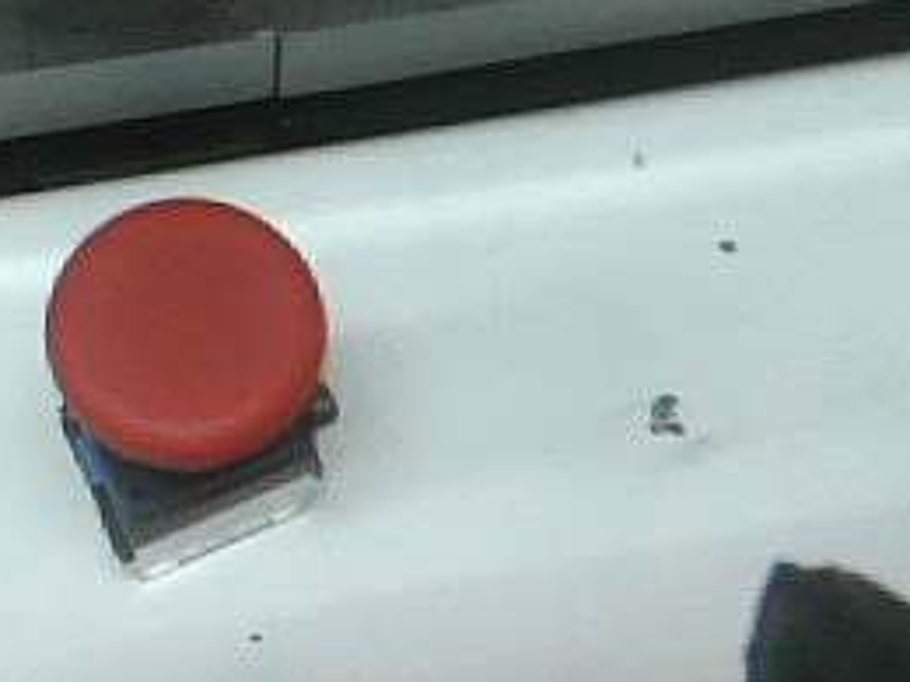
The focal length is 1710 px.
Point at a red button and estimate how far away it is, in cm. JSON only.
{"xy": [187, 306], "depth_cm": 23.2}
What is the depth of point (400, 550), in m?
0.288
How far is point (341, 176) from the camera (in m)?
0.321
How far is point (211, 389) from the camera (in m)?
0.228
